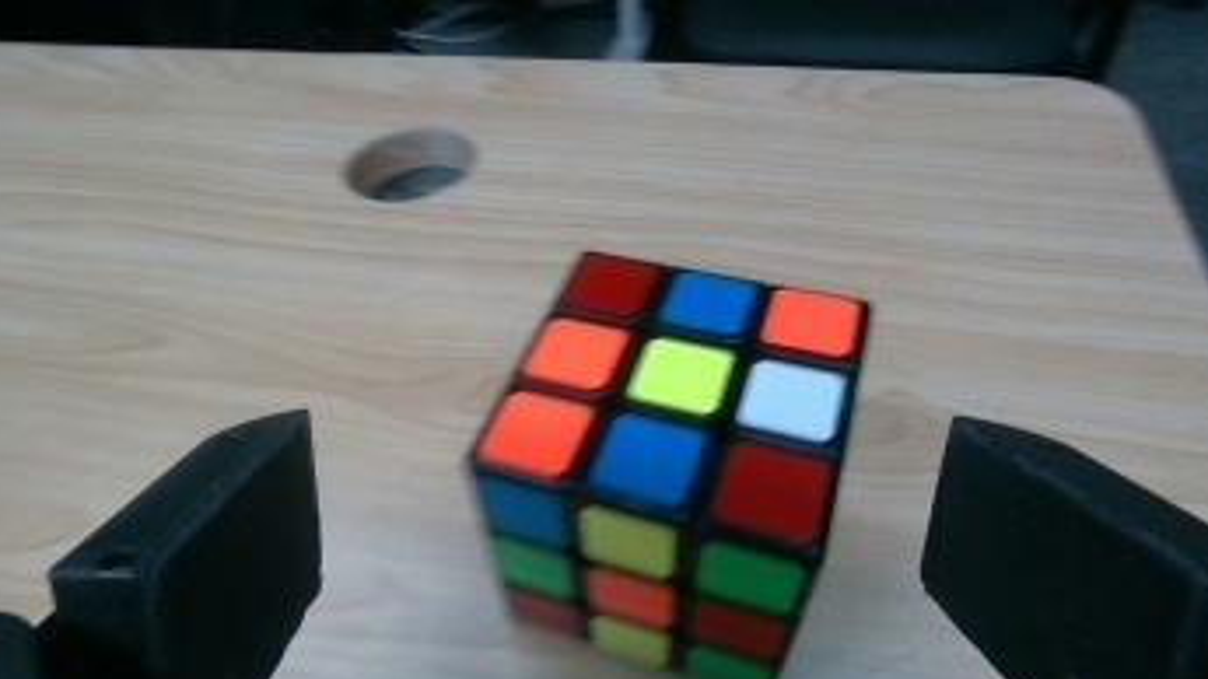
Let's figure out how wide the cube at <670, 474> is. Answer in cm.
Approximately 5.4 centimetres
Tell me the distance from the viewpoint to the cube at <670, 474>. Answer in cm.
Approximately 11.4 centimetres
